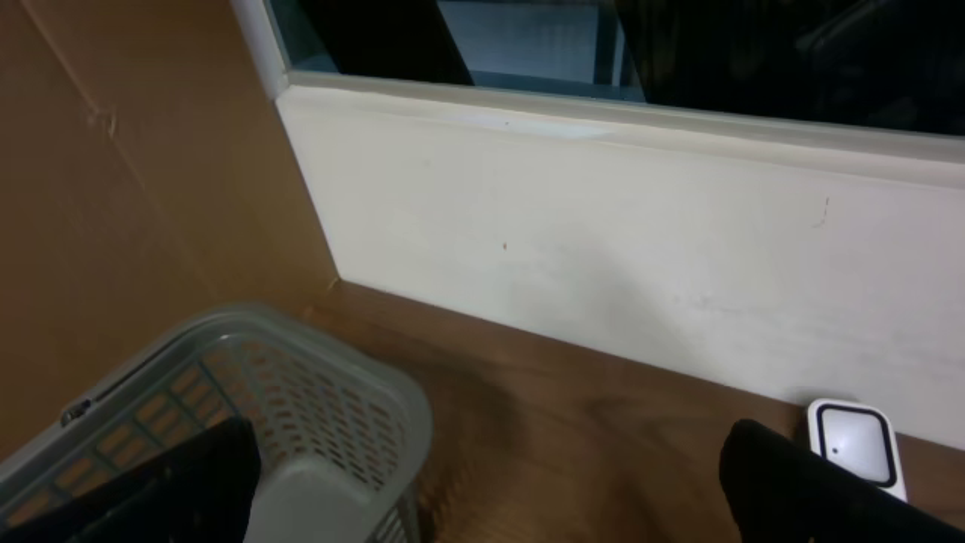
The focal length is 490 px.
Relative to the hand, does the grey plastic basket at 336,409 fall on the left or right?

Left for the grey plastic basket at 336,409.

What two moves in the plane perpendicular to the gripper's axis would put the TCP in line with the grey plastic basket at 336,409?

Move 15.4 centimetres to the left and 27.6 centimetres down.

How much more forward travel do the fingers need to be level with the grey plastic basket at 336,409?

Something like 31.9 centimetres.

